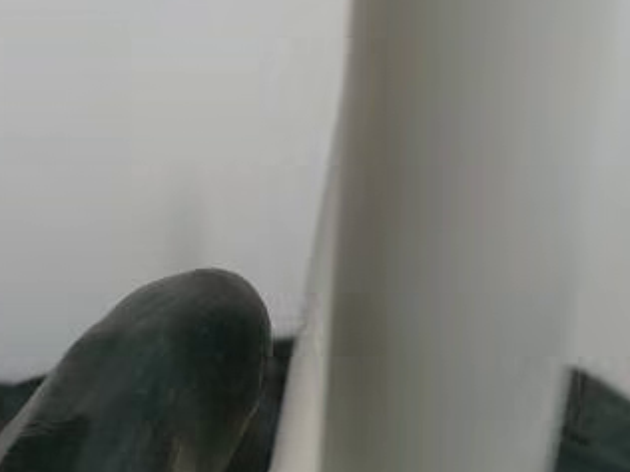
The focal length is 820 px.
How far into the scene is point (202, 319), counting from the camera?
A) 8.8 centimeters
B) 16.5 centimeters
A)
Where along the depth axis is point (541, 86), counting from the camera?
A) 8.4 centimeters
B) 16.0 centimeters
A)
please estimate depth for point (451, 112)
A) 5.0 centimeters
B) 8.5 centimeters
B)
